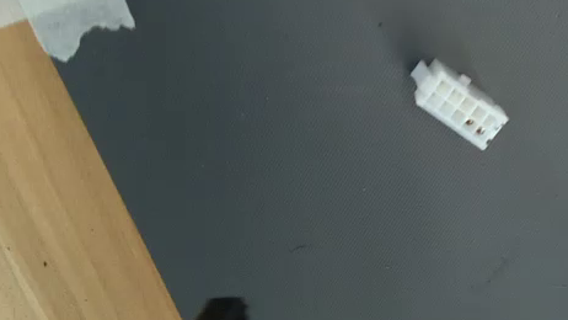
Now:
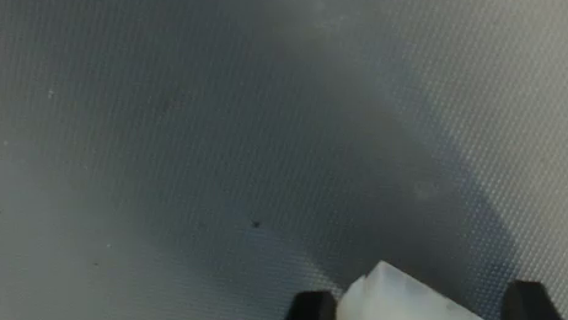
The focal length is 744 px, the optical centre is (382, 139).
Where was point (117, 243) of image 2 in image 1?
[306, 26]
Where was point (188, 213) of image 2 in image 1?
[350, 14]
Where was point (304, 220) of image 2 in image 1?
[410, 28]
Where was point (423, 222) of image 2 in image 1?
[472, 38]
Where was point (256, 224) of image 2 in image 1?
[383, 27]
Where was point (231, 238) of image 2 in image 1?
[369, 32]
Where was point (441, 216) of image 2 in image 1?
[482, 36]
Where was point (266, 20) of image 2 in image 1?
out of view
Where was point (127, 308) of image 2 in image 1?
[299, 67]
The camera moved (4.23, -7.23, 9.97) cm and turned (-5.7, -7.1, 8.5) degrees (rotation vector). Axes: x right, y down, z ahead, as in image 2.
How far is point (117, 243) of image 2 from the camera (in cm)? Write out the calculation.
In image 1: (306, 26)
Lens distortion: small
With the camera's turn undone = (306, 26) rotated by (5.7, 7.1, -8.5) degrees = (376, -44)
Parallax in y = -44 − 243 = -287 px
Pixels from centre = -44 − 139 = -183 px
Depth = (focal length × move down − pixels from centre × move ahead) / parallax = (744 × (-7.23) − (-183) × 9.97) / (-287) = (-5379.12 − (-1824.51)) / (-287) = -3554.61 / (-287) = 12.4 cm
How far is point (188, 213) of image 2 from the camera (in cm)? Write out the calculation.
In image 1: (350, 14)
Lens distortion: small
With the camera's turn undone = (350, 14) rotated by (5.7, 7.1, -8.5) degrees = (418, -64)
Parallax in y = -64 − 213 = -277 px
Pixels from centre = -64 − 139 = -203 px
Depth = (focal length × move down − pixels from centre × move ahead) / parallax = (744 × (-7.23) − (-203) × 9.97) / (-277) = (-5379.12 − (-2023.91)) / (-277) = -3355.21 / (-277) = 12.1 cm
